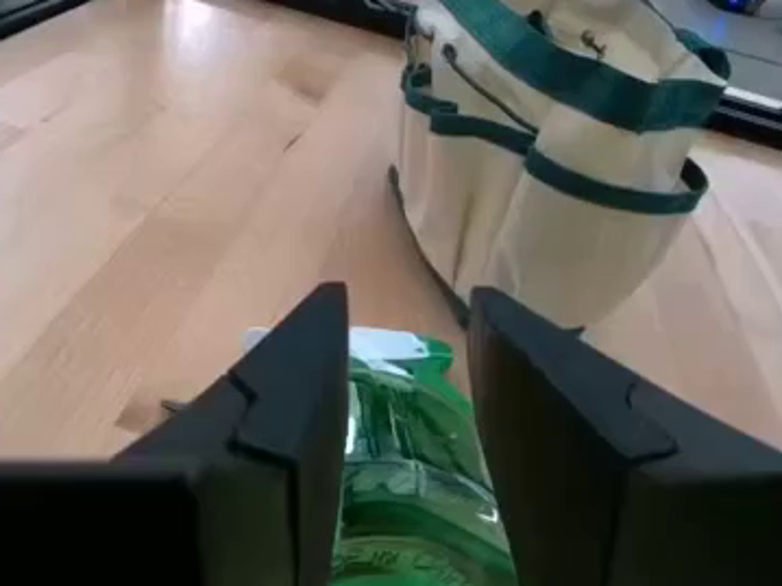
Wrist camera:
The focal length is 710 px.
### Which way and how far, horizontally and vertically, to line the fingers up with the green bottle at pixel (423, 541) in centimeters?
0.9 to the right and 9.6 down

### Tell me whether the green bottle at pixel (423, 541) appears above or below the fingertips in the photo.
below

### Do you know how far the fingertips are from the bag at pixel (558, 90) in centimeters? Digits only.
18.7

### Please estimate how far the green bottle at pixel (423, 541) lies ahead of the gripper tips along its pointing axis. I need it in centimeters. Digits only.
4.8

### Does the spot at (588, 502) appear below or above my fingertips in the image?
below

